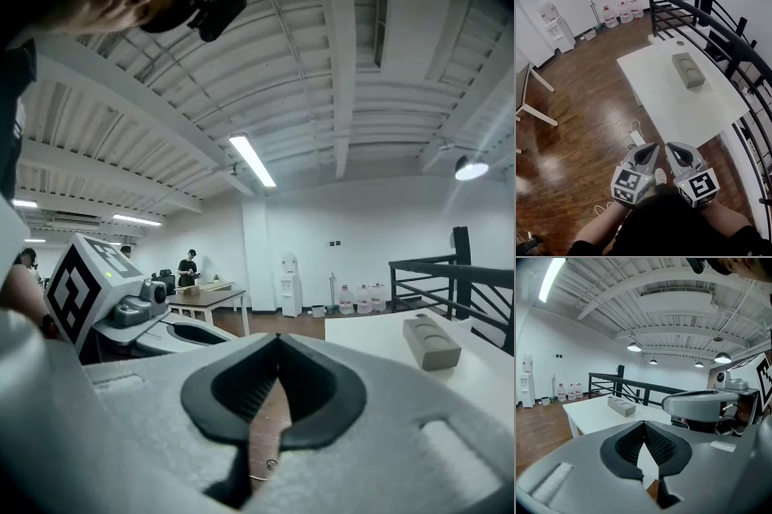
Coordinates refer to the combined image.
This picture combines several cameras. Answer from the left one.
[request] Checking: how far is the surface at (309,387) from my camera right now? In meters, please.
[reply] The depth is 0.068 m.
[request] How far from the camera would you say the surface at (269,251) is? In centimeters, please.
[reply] 322.9 cm, roughly.
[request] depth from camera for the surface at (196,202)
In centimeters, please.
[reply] 385.0 cm from the camera.
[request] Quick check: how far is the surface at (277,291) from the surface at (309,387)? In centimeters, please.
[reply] That's roughly 317.3 cm.
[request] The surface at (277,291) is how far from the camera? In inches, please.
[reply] That's 123.8 in.
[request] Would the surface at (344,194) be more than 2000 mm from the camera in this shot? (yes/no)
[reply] Yes.
